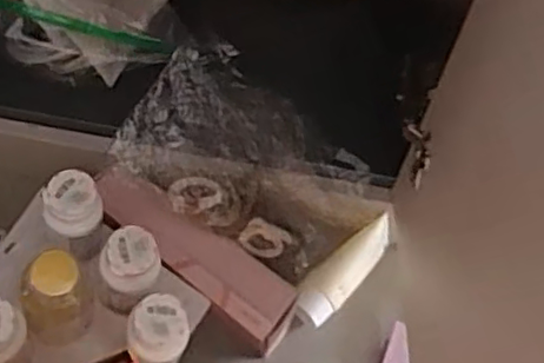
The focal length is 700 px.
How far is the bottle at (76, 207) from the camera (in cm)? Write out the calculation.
Edge pixels: (72, 168), (72, 238)
Physical size ≈ 5.9 cm
Size in pixels = 238 - 168 = 70 px
Depth = focal length × physical size / size in pixels = 700 × 5.9 / 70 = 59.0 cm
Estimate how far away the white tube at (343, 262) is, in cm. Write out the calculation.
Edge pixels: (296, 315), (390, 233)
Physical size ≈ 12.5 cm
Size in pixels = √((390 - 296)² + (315 - 233)²) = 125 px
Depth = focal length × physical size / size in pixels = 700 × 12.5 / 125 = 70.0 cm
